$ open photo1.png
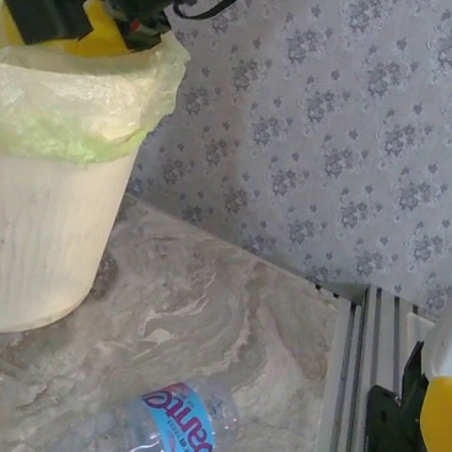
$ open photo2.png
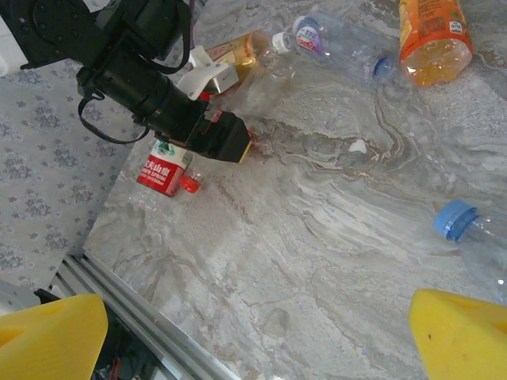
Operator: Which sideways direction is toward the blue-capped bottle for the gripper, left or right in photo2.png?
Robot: right
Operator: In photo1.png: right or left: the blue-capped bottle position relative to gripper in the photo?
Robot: left
